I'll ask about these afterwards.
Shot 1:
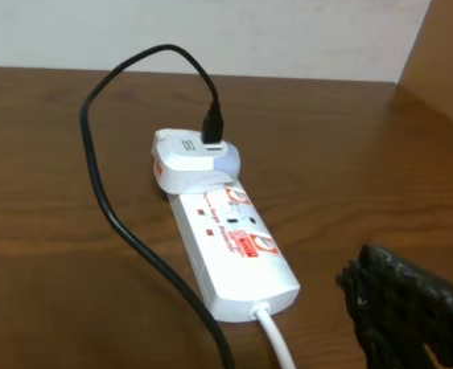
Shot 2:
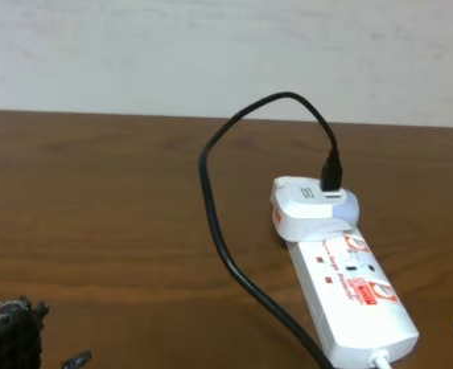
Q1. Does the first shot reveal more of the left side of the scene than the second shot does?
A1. no

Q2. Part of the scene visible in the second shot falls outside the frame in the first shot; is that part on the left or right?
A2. left

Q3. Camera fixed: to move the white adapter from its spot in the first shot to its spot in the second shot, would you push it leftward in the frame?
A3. no

